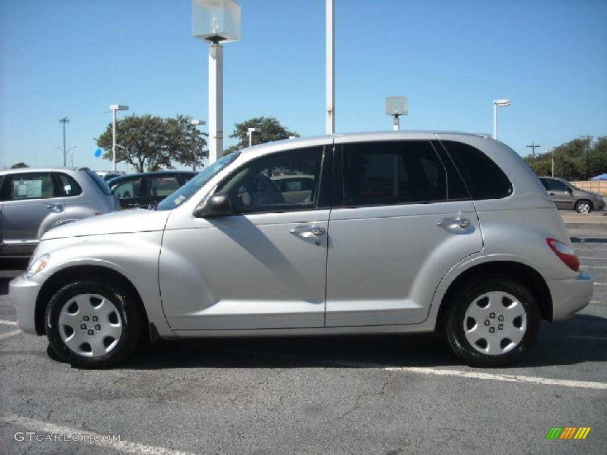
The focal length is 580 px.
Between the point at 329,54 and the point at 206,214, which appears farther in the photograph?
the point at 329,54

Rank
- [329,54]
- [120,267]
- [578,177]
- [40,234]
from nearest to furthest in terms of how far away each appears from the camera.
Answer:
[120,267] → [40,234] → [329,54] → [578,177]

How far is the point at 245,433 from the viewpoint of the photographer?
3.52 m

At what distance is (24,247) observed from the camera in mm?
8711

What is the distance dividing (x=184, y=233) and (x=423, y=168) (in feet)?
6.45

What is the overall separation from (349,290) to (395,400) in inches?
35.9

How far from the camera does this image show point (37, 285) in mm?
4582

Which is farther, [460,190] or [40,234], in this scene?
[40,234]

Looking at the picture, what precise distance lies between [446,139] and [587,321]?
288 centimetres

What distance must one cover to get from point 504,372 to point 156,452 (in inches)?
107

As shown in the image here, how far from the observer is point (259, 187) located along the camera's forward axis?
4.65 m

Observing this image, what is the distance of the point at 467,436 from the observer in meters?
3.47

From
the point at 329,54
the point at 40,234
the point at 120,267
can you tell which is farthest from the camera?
the point at 329,54

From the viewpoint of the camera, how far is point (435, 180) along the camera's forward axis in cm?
468

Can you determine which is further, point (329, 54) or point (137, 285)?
point (329, 54)

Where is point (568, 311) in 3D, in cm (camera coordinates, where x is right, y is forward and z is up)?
(212, 467, -67)

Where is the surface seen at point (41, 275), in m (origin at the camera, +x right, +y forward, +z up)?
(-2.05, 4.57, -0.38)

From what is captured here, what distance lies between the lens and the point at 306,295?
4.54m

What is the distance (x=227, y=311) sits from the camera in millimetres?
4512

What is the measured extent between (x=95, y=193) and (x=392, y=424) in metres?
6.76

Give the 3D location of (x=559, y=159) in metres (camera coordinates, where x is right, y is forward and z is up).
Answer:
(32.30, 73.69, 8.57)

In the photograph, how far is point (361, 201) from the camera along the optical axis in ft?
15.1

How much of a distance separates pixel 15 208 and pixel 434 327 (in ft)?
22.5
